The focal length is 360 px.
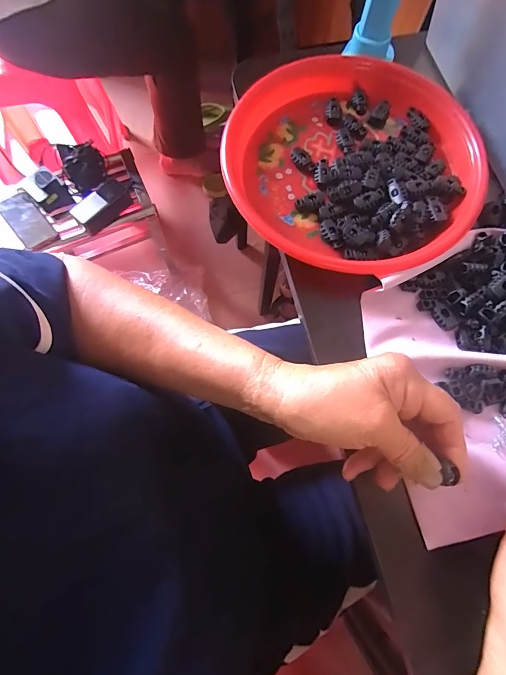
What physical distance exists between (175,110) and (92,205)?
43.5cm

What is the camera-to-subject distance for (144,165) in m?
1.22

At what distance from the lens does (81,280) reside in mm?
299

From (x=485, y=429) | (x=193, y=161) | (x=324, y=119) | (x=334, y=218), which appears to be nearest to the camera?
(x=485, y=429)

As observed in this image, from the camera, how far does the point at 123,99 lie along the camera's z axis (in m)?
1.40

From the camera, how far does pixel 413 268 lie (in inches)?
11.90

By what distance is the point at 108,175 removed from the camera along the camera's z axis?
2.855ft

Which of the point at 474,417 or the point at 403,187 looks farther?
the point at 403,187

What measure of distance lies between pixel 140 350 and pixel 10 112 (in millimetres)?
1408

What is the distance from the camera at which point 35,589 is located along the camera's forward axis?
312 mm

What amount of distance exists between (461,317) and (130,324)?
271 millimetres

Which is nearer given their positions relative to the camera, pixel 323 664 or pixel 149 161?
pixel 323 664

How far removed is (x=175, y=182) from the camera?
1243 millimetres

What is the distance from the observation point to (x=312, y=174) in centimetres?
34.9

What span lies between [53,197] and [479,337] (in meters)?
0.89

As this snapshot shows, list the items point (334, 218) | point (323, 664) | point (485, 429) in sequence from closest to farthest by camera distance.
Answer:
1. point (485, 429)
2. point (334, 218)
3. point (323, 664)

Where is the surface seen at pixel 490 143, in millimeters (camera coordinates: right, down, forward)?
(228, -186, 346)

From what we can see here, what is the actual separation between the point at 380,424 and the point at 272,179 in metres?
0.25

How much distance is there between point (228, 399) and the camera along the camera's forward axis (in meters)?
0.27

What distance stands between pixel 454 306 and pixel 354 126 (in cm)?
20.7

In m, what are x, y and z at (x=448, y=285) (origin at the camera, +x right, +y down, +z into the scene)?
(0.170, -0.045, 0.314)

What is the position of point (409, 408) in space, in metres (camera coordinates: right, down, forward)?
(0.099, 0.045, 0.227)

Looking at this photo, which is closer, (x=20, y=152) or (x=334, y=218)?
(x=334, y=218)
